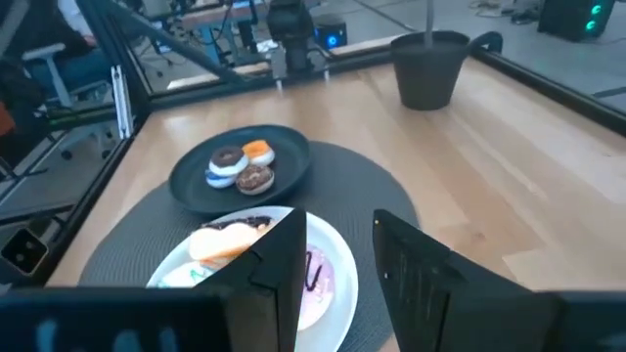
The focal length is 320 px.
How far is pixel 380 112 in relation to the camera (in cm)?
54.3

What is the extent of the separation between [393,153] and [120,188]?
411 millimetres

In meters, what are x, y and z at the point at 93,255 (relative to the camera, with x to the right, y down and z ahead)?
(-0.258, 0.093, 0.370)

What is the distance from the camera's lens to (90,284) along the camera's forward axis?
0.336 m

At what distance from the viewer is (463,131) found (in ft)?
1.522

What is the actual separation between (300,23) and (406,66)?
263 mm

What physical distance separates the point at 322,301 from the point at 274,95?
0.514 meters

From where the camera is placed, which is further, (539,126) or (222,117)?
(222,117)

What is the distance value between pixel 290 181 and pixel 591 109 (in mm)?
430

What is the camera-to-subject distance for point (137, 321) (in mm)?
34

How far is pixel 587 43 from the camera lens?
2.620m

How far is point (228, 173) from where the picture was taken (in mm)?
403

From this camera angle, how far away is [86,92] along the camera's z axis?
221.6 centimetres

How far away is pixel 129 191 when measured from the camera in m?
0.471

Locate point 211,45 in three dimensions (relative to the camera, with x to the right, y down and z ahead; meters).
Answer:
(-0.628, -0.816, 1.959)

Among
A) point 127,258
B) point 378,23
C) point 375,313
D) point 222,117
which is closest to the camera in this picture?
point 375,313

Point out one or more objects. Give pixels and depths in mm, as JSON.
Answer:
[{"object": "pink-iced donut", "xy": [315, 279], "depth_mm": 259}, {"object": "brown mini donut", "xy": [255, 178], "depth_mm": 405}, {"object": "orange mini donut", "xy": [256, 150], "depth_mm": 444}]

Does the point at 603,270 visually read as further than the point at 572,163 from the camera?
No
